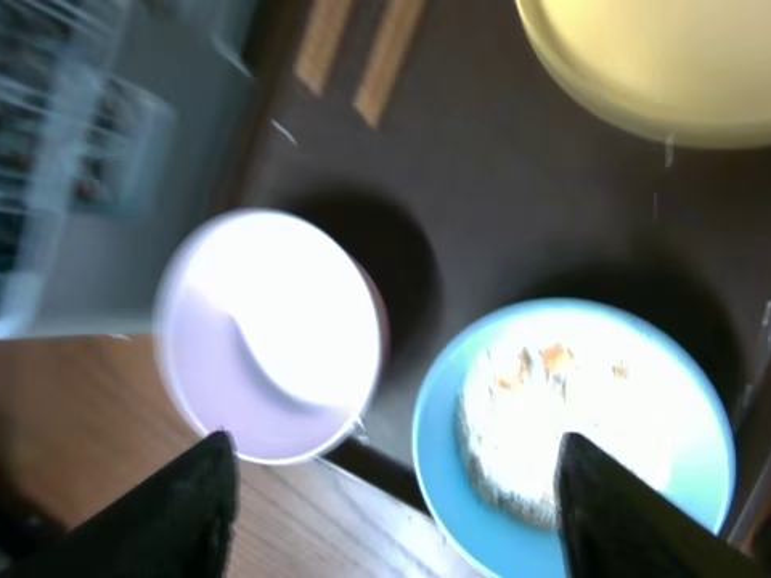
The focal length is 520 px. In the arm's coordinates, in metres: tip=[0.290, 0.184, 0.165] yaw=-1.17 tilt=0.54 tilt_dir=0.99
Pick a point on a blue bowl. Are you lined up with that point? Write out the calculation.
Blue bowl: pixel (511, 551)
Going straight down, the gripper lands at: (501, 364)
Gap right in the image ~ 0.006 m
Gap up in the image ~ -0.085 m
Image right, in the arm's axes = (cos(yaw), sin(yaw)) = (cos(-1.17), sin(-1.17)) = (0.390, -0.921)
Image up, in the arm's axes = (-sin(yaw), cos(yaw)) = (0.921, 0.390)
Move = gap right * image right + gap up * image up = 0.006 * (0.390, -0.921) + (-0.085) * (0.921, 0.390) = (-0.076, -0.039) m
Goal = tip + move = (0.290, 0.184) + (-0.076, -0.039) = (0.214, 0.145) m
Distance to move = sqrt((-0.076)**2 + (-0.039)**2) = 0.085 m
Lined up (within 0.02 m)? 0.085 >= 0.02, so no
